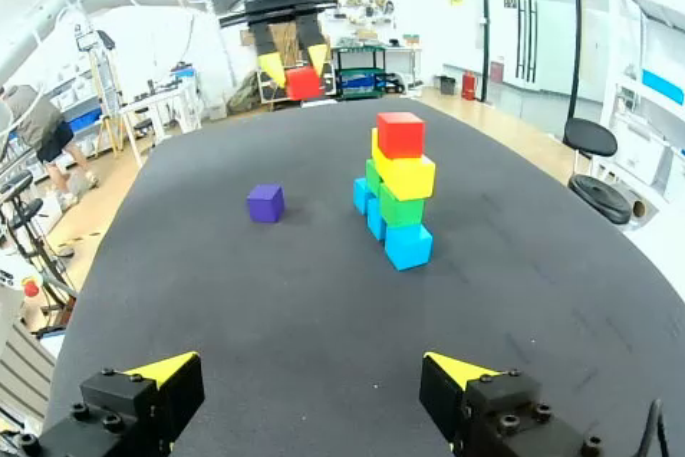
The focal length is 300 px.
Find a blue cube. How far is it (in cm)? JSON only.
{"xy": [409, 243], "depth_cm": 24.3}
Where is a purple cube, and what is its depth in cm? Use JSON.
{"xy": [266, 197], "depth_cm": 30.9}
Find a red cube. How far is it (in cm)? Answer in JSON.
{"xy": [401, 131], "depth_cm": 21.1}
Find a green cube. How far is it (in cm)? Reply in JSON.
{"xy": [397, 211], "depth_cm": 24.0}
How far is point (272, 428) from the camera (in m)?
0.160
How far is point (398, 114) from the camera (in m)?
0.219
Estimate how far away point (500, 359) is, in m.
0.178
